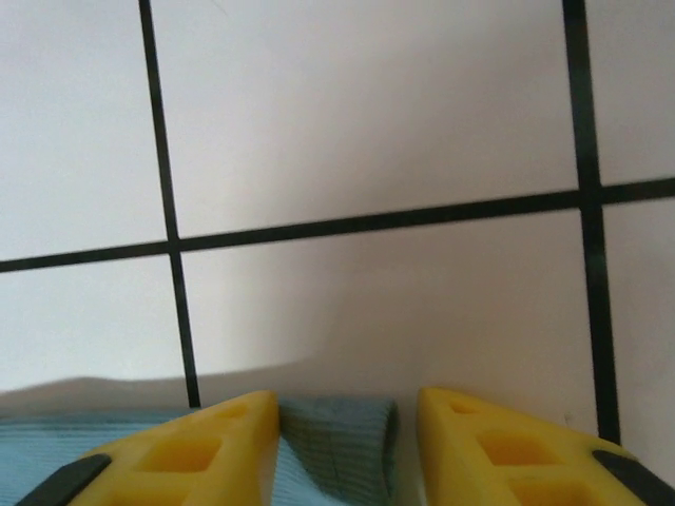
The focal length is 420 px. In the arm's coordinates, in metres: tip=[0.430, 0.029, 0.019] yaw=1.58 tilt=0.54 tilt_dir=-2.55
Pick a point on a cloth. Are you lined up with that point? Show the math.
Cloth: at (338, 436)
Spot straight below the gripper: (346, 411)
Gap right in the image ≈ 0.000 m
Gap up in the image ≈ -0.004 m
Image right, in the arm's axes = (cos(yaw), sin(yaw)) = (cos(1.58), sin(1.58)) = (-0.009, 1.000)
Image up, in the arm's axes = (-sin(yaw), cos(yaw)) = (-1.000, -0.009)
Move = gap right × image right + gap up × image up = 0.000 × (-0.009, 1.000) + (-0.004) × (-1.000, -0.009) = (0.004, 0.000) m
New position = tip + move = (0.430, 0.029) + (0.004, 0.000) = (0.434, 0.029) m
Length of the move = √(0.004² + 0.000²) = 0.004 m
Lined up (within 0.02 m)? 0.004 < 0.02, so yes
